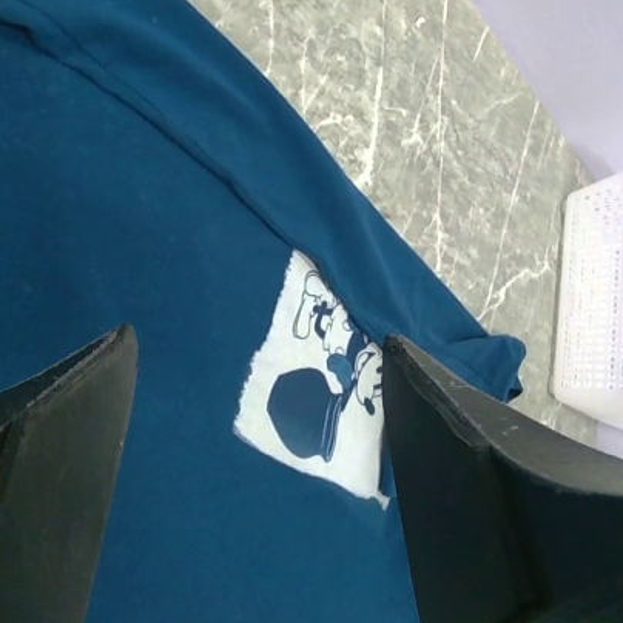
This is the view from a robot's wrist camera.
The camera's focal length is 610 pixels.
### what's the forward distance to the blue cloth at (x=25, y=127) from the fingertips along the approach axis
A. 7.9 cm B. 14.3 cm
B.

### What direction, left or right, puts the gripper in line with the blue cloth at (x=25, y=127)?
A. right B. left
B.

